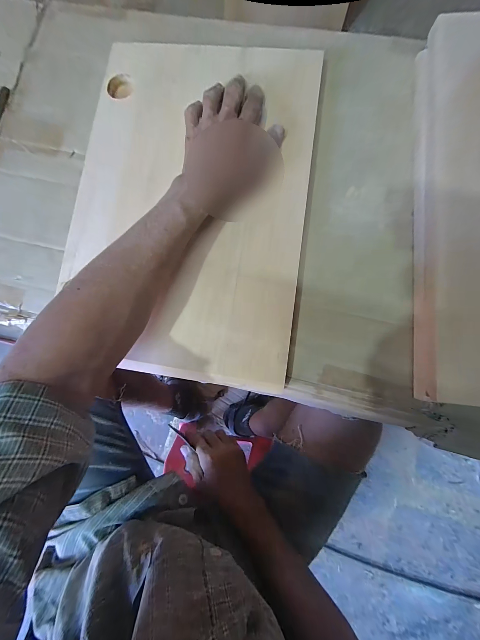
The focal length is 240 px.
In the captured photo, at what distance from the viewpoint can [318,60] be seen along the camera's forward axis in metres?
0.283

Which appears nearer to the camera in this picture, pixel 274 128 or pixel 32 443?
pixel 32 443

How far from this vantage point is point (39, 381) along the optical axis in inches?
6.11

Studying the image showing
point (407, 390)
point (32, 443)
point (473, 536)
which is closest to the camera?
point (32, 443)

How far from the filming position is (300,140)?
0.870 feet

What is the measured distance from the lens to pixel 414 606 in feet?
2.144

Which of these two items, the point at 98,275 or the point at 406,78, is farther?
the point at 406,78

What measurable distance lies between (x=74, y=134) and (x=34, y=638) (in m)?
0.583

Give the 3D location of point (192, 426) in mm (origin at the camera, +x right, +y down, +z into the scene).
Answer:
(-145, 322, 731)

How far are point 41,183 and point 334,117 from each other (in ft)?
1.230

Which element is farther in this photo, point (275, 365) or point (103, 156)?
point (103, 156)

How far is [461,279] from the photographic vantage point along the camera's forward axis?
225mm

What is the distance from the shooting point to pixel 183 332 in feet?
0.834

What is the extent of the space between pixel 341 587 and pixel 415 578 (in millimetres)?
197

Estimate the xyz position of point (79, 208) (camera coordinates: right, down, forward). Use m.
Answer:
(-0.185, -0.129, 0.278)

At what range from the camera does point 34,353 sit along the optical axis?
160 millimetres

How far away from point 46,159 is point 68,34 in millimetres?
182

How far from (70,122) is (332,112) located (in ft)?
1.098

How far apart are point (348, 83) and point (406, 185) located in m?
0.154

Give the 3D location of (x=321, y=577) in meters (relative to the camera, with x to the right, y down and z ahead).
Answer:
(0.233, 0.734, 0.687)

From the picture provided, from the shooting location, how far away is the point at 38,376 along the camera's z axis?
15.6cm

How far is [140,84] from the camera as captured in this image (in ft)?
0.953

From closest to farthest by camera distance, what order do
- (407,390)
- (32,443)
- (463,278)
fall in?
(32,443) → (463,278) → (407,390)
